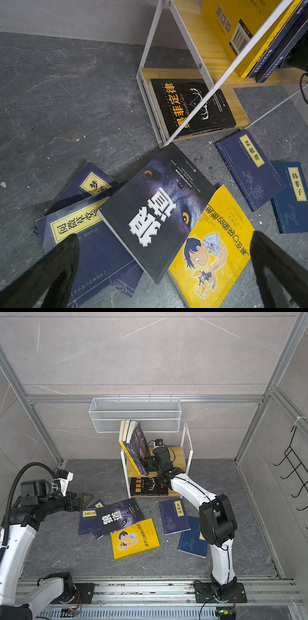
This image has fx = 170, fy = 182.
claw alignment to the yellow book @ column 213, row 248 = Right by 97 mm, then down by 235 mm
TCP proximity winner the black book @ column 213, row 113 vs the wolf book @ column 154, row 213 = The wolf book
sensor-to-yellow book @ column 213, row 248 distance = 343 mm
